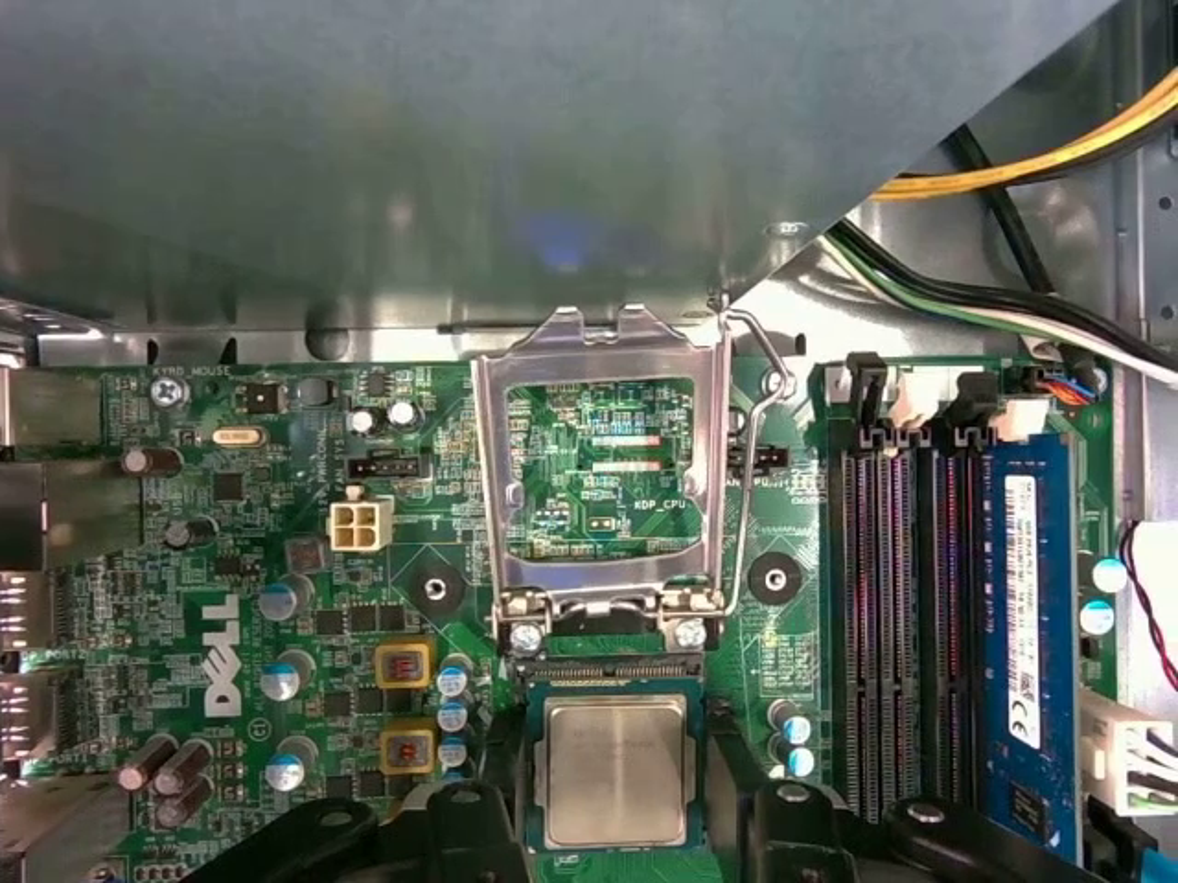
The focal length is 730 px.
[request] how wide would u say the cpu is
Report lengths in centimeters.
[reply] 2.8
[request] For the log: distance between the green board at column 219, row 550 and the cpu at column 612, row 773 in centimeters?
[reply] 9.6
